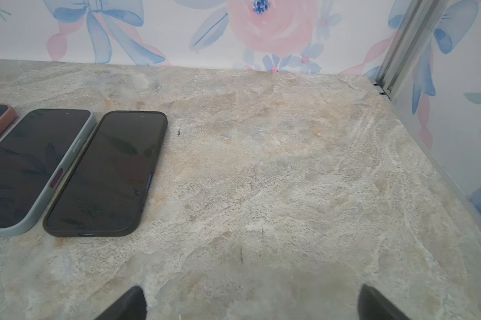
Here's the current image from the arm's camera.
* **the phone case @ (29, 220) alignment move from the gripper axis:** left 18.0 cm, then down 2.9 cm
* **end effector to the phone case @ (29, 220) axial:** 8.8 cm
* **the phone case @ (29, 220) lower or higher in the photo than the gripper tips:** higher
